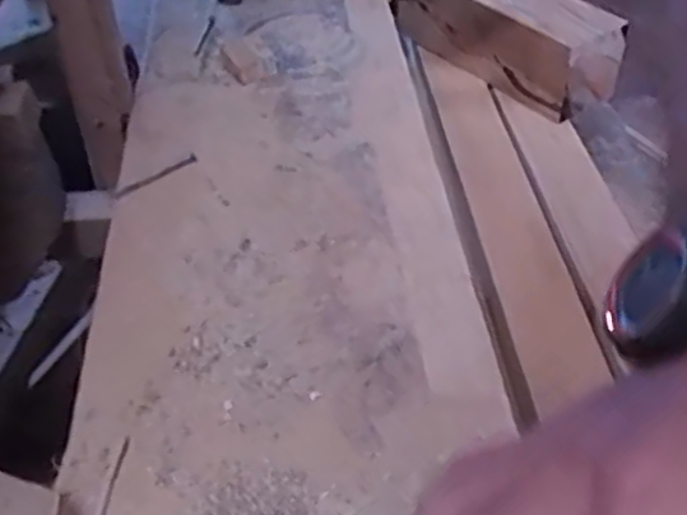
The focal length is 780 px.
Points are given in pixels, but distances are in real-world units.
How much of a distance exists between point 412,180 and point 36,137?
0.281m

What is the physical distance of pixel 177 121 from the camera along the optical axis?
0.658 m

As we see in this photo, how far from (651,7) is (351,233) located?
1994mm

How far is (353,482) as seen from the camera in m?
0.421

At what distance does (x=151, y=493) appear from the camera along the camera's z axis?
0.421 m

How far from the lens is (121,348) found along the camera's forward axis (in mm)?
493

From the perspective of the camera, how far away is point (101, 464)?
1.427 feet

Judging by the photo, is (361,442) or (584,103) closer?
(361,442)

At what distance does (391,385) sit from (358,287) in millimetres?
85

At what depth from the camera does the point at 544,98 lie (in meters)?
0.887

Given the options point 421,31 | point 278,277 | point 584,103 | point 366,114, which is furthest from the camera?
point 421,31

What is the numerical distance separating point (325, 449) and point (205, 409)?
0.076 m

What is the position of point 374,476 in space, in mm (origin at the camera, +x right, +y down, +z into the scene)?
(17, 119, 424)

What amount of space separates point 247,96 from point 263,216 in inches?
6.20

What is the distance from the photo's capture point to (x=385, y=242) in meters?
0.555

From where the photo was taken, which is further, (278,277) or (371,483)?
(278,277)

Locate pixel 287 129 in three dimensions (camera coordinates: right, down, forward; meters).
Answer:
(-0.047, -0.109, 0.660)

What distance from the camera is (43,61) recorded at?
4.011 ft

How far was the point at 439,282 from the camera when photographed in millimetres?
526

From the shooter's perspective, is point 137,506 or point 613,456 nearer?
point 613,456

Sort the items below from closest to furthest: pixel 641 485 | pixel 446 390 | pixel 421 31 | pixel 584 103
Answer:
pixel 641 485 → pixel 446 390 → pixel 584 103 → pixel 421 31

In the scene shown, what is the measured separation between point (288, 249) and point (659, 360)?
33.0 centimetres

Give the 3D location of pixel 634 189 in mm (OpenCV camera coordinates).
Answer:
(377, -89, 986)
